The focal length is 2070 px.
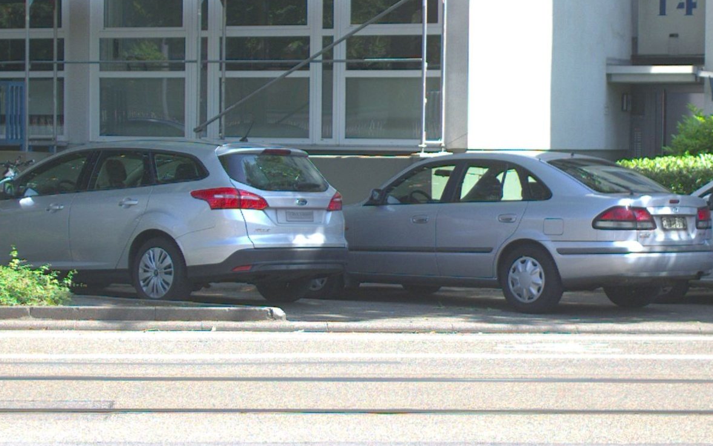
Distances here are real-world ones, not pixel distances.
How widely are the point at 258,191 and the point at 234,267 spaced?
0.68 metres

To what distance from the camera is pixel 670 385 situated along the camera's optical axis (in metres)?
12.8

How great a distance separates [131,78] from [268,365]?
1487 centimetres

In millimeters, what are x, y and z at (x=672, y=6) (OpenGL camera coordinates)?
(5040, 3423, -33266)

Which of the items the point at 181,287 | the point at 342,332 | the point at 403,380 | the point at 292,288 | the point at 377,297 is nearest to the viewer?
the point at 403,380

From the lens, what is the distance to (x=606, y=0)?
102 feet

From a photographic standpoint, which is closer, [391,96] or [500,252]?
[500,252]

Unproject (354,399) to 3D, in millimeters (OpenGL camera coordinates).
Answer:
(-8, -1005, -11882)

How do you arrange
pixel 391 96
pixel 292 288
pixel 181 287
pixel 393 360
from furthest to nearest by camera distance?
pixel 391 96
pixel 292 288
pixel 181 287
pixel 393 360

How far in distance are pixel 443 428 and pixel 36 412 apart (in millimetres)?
2248

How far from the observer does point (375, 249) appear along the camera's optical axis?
764 inches

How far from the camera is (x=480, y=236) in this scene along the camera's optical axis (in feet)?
61.5

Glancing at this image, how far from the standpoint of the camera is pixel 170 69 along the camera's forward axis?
98.4ft

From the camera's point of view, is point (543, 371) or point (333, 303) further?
point (333, 303)

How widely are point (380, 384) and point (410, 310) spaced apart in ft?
19.3

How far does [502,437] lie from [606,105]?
2131 centimetres

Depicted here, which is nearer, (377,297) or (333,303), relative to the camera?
(333,303)

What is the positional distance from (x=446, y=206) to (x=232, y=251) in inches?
93.9

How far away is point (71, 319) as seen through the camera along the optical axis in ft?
54.6

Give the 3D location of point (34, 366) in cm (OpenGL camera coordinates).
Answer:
(-211, -93, -1355)

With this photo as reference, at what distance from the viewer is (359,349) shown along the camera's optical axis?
1494cm

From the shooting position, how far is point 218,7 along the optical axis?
2664cm

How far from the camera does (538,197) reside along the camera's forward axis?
19.6 meters
